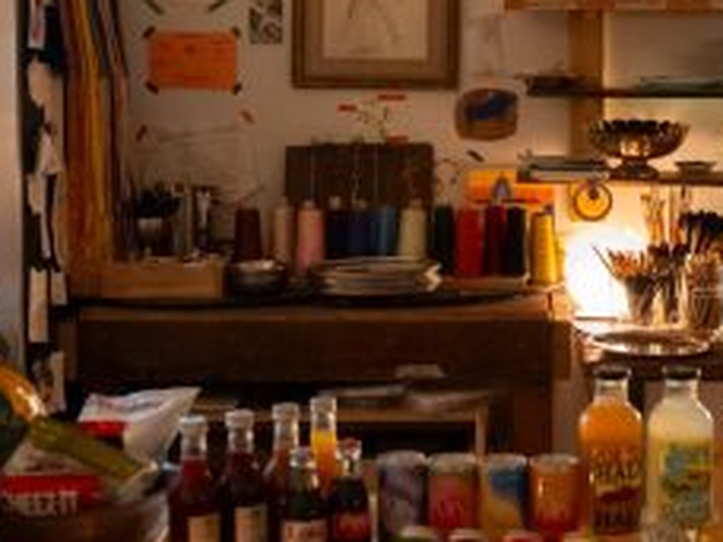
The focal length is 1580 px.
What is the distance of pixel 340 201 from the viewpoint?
428 centimetres

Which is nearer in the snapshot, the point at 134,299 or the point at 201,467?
the point at 201,467

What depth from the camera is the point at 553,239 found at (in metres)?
4.15

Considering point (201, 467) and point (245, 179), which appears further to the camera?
point (245, 179)

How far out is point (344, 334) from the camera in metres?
3.78

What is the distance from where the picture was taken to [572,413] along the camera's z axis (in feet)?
13.8

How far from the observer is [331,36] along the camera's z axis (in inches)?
170

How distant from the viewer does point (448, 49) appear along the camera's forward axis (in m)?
4.26

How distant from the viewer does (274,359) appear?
3.81m

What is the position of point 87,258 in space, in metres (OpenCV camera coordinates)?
(-0.67, -0.04, 4.01)

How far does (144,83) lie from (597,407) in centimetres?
277

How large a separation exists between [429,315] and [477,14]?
3.11ft

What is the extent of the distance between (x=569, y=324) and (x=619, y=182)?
51 centimetres

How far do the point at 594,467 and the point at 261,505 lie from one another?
1.27ft

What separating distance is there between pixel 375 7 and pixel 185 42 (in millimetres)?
531

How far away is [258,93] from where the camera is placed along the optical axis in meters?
4.36

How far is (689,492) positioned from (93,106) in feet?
8.23

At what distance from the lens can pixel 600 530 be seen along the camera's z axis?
6.07 ft

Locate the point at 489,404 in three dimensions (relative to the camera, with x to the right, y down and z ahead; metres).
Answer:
(0.30, 0.31, 3.73)

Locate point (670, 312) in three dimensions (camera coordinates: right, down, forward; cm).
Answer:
(78, 11, 397)
